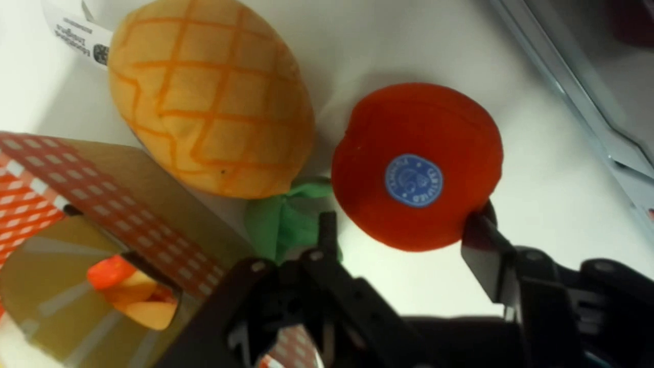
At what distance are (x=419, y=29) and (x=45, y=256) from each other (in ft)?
0.64

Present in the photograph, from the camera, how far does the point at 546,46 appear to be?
0.505 ft

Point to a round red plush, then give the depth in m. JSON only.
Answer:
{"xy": [419, 168], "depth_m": 0.157}

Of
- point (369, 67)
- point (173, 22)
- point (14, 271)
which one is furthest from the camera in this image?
point (369, 67)

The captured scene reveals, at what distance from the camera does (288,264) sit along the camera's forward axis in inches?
4.99

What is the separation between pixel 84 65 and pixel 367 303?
23.6 cm

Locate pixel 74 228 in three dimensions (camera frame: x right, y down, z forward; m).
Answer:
(-0.096, 0.016, 0.141)

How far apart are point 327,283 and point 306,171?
13.3 cm

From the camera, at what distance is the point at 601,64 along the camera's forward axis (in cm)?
13.5

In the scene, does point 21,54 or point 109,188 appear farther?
point 21,54

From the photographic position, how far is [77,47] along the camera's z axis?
0.618ft

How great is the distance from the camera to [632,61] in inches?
4.82

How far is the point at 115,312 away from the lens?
0.437 feet

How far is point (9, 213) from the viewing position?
0.616 feet

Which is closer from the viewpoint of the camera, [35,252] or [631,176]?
[35,252]

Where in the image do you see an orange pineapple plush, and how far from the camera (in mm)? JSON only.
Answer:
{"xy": [209, 97], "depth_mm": 147}

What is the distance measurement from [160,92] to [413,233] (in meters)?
0.12

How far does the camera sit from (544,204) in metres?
0.22

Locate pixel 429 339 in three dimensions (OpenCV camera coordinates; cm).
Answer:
(2.4, 3.6, 8.9)
